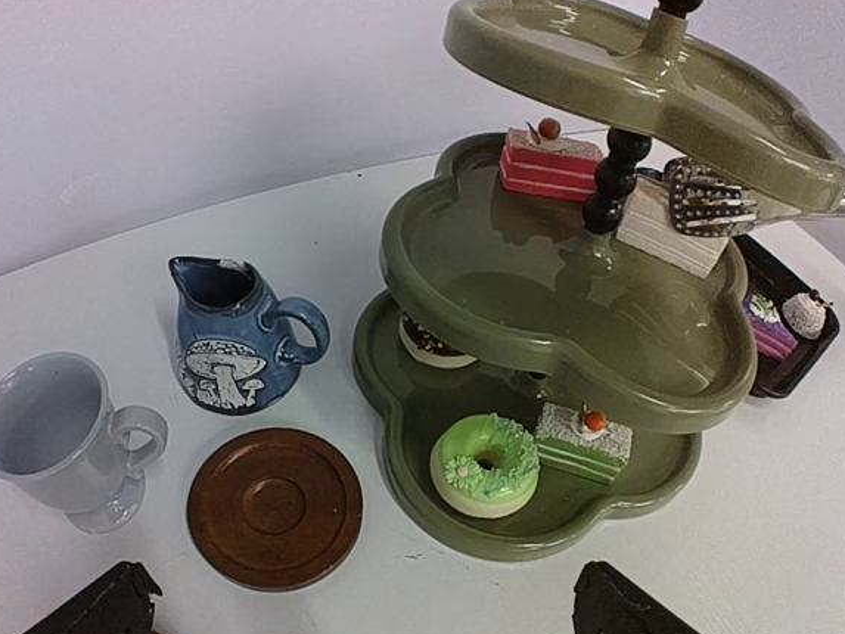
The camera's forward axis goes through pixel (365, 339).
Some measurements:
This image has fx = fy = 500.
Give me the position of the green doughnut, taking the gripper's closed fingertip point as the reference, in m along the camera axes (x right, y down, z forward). [0.075, 0.024, 0.206]
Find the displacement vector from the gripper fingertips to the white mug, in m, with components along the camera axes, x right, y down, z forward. [-0.196, 0.009, 0.179]
